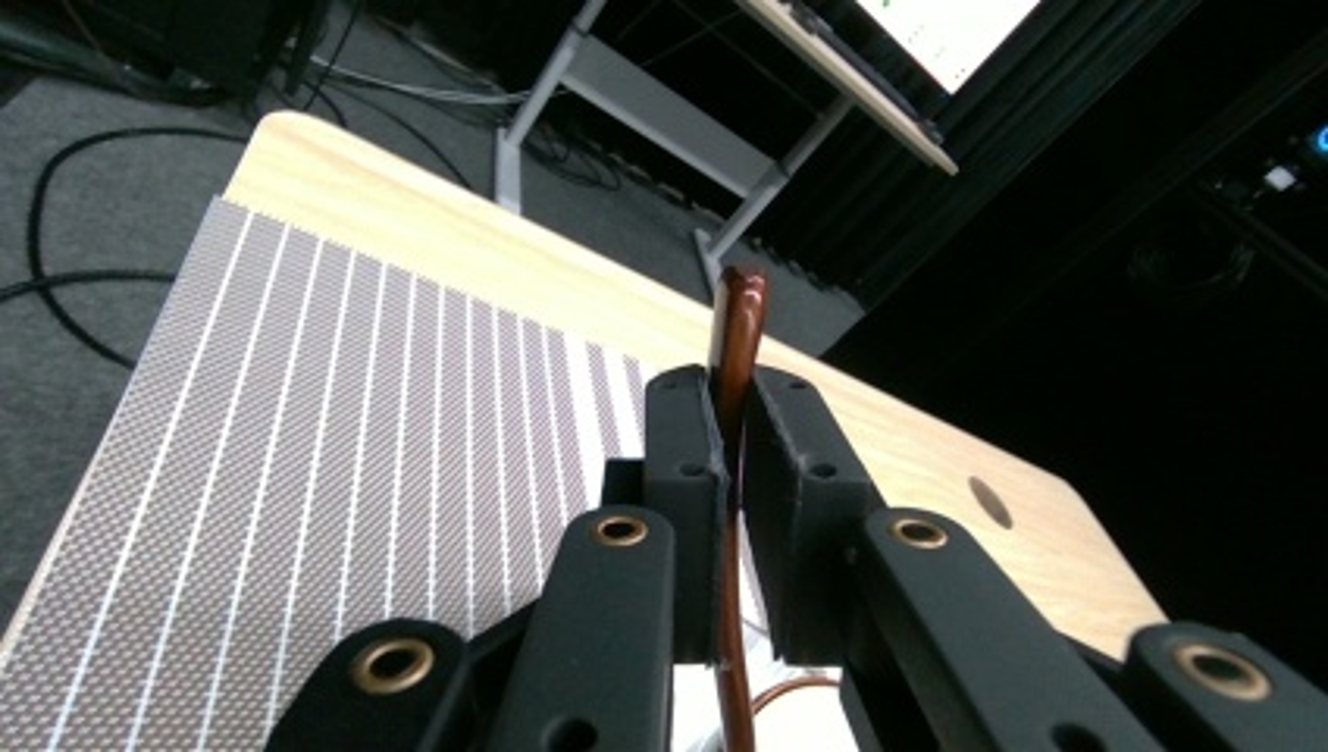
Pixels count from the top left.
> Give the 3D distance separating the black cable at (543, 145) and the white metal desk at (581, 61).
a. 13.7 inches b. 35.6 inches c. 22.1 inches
a
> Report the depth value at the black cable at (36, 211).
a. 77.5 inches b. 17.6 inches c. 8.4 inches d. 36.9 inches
d
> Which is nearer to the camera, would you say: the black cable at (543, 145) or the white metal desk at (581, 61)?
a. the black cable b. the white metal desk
b
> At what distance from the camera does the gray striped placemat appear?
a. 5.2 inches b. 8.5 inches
b
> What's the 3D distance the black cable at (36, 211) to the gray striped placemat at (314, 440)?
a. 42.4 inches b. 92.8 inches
a
